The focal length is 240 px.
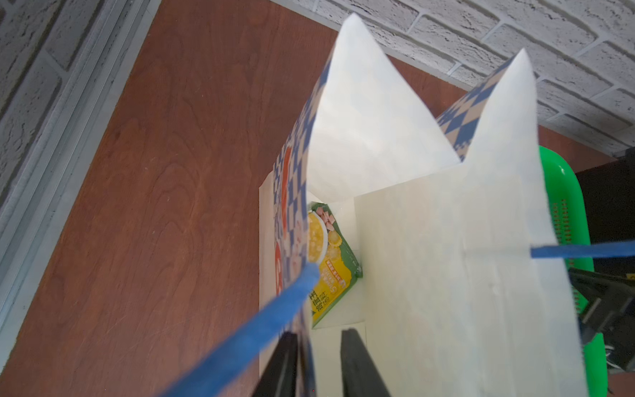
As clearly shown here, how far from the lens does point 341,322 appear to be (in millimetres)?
320

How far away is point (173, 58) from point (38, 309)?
0.327 m

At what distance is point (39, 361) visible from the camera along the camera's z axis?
0.249m

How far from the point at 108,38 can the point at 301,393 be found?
0.495 m

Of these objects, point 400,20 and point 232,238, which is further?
point 400,20

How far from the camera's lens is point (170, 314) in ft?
0.941

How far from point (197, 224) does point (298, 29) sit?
1.145 ft

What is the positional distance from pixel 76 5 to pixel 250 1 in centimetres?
23.3

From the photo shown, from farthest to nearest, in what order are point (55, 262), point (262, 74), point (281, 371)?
point (262, 74) > point (55, 262) > point (281, 371)

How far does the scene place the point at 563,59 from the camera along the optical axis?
445mm

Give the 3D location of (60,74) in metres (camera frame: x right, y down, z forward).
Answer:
(-0.334, -0.152, 0.321)

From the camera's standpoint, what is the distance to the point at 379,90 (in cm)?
10.8

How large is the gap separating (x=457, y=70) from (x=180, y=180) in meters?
0.570

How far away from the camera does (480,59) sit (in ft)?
1.595

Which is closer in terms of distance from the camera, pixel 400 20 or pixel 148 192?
pixel 148 192

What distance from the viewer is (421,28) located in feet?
1.474

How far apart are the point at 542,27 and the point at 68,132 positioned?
0.741 metres

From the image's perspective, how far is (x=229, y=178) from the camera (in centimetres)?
33.9

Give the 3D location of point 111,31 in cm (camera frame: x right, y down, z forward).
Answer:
(-29.9, -22.8, 35.9)

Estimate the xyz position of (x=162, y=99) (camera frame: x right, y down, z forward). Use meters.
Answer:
(-0.214, -0.127, 0.338)

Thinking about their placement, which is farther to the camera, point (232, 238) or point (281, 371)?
point (232, 238)

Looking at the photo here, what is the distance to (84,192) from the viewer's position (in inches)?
11.48

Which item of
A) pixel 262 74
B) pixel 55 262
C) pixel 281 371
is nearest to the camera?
pixel 281 371
